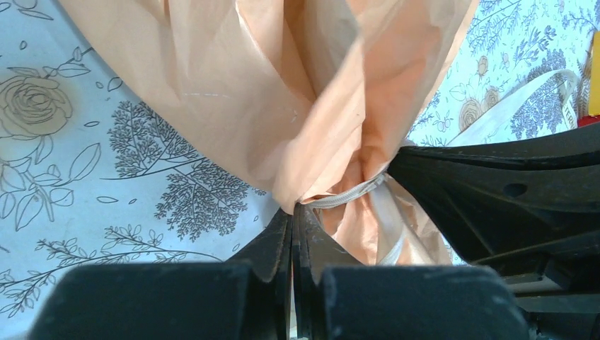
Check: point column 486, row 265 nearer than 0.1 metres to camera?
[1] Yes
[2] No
[2]
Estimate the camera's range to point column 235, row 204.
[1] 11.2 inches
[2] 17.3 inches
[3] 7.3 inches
[3]
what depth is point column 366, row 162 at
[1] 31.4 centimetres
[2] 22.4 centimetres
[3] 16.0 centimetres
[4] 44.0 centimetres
[3]
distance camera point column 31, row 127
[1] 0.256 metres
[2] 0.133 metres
[2]
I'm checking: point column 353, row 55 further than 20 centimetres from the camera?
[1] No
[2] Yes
[1]
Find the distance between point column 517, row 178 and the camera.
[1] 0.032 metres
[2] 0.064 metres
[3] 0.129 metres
[3]
